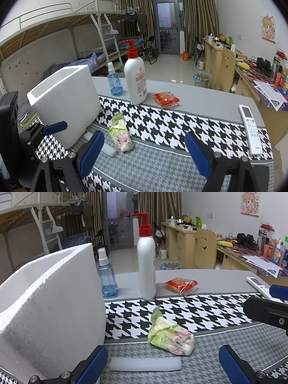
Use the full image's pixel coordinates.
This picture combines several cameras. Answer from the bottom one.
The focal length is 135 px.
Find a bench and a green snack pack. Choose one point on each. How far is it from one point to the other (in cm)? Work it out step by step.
Bench: at (216, 279), depth: about 41.1 cm
Green snack pack: at (172, 338), depth: about 20.1 cm
Offset in the image plane: about 21.3 cm
Depth offset = 41.1 - 20.1 = 21.0 cm
Straight-line distance = sqrt(offset in the image plane^2 + depth offset^2) = sqrt(21.3^2 + 21.0^2) = 29.9 cm
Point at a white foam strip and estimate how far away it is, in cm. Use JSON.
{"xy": [145, 364], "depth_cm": 18.3}
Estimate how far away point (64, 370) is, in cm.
8.0
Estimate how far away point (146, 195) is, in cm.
248.9
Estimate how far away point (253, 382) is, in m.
0.055
